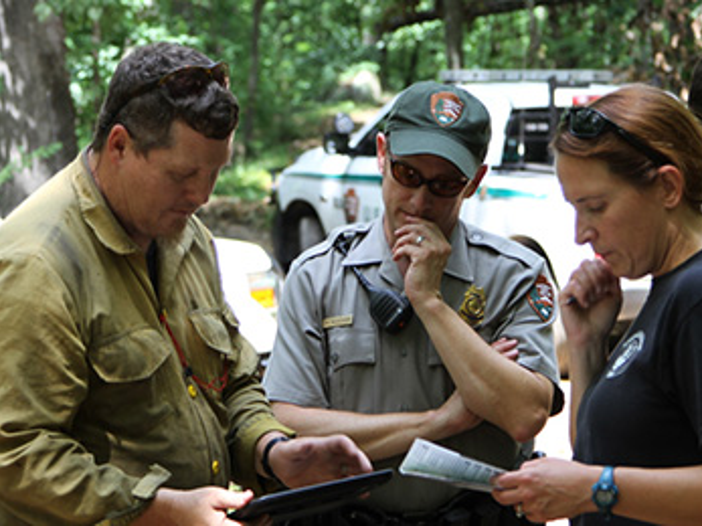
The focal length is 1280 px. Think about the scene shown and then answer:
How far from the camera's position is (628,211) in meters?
2.32

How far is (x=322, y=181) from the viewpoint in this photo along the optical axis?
11.6 meters

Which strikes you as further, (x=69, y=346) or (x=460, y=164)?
(x=460, y=164)

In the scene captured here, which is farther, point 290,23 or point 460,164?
point 290,23

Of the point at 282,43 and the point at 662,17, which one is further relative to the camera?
the point at 282,43

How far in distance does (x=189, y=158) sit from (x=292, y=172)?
9.74 meters

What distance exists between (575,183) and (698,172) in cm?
23

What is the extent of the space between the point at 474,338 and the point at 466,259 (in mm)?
323

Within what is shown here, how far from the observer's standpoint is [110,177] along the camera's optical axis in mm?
2723

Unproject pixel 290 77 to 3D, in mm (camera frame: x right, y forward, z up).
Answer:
(-1231, 26191, 3767)

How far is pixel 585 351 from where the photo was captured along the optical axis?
8.52 ft

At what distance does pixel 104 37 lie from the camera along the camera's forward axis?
15097 millimetres

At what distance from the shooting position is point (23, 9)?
473 inches

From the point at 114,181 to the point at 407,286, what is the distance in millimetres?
751

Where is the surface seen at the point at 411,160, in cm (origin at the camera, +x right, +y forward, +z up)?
(15, 314, 25)

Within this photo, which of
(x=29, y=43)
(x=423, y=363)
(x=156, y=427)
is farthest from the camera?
(x=29, y=43)

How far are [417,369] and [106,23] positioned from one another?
11.5 m

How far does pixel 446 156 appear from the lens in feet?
10.2

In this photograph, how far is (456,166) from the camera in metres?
3.12

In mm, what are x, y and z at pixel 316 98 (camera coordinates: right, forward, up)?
(-736, 27652, 3546)

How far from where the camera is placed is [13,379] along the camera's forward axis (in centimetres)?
244

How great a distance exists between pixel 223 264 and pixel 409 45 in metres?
19.5

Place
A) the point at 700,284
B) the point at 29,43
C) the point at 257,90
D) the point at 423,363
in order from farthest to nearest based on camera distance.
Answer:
the point at 257,90 > the point at 29,43 > the point at 423,363 > the point at 700,284
